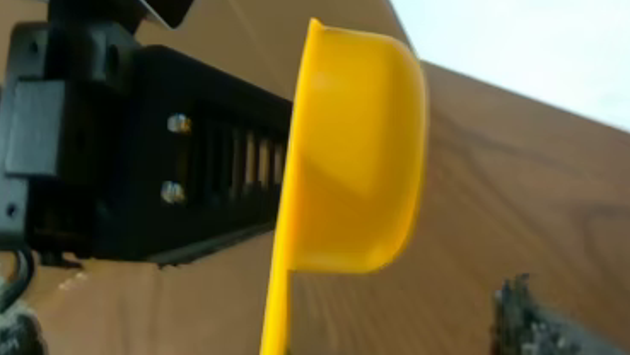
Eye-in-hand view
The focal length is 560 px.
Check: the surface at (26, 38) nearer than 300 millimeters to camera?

yes

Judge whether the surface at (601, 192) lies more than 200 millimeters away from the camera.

yes

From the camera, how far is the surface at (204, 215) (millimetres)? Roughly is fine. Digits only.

163

